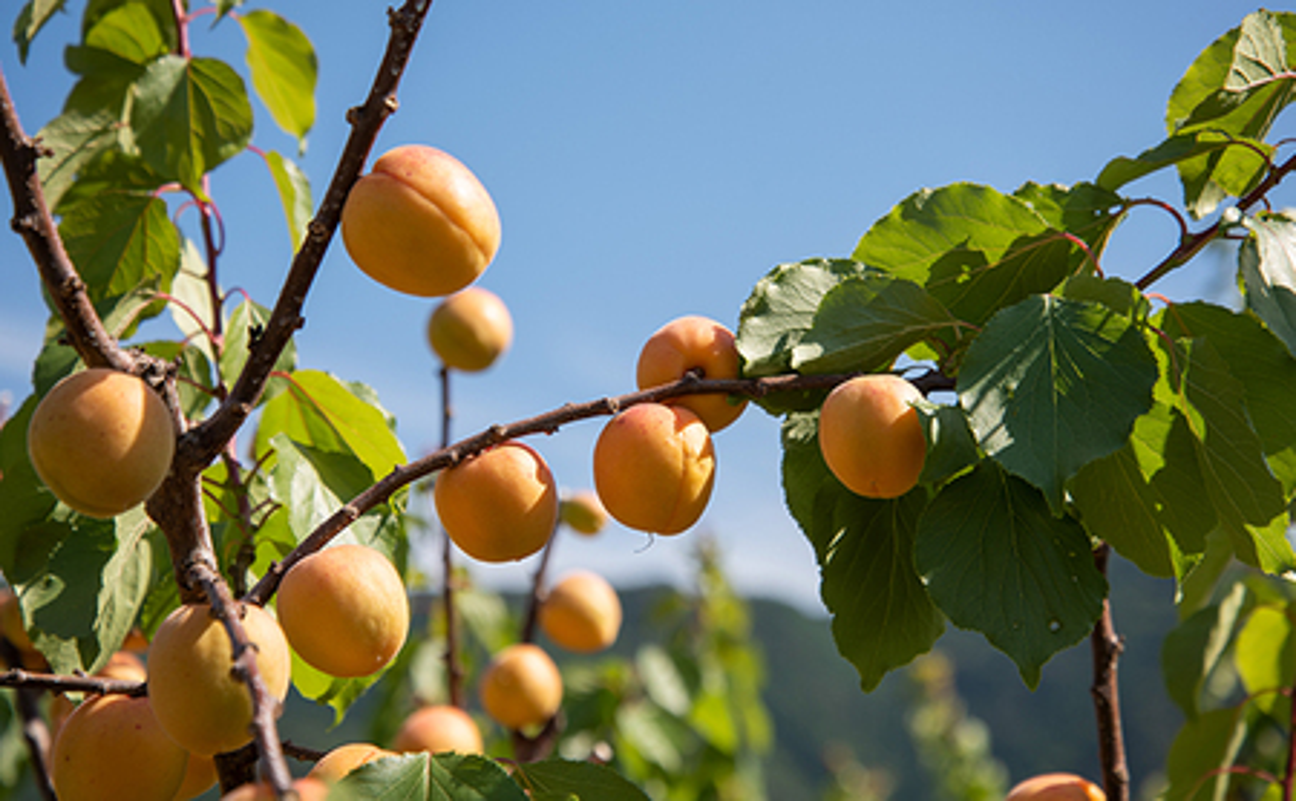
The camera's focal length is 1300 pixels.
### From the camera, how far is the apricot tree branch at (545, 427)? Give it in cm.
About 39.7 cm

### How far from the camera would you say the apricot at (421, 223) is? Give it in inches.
About 14.7 in

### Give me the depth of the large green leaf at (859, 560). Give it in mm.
About 438 mm

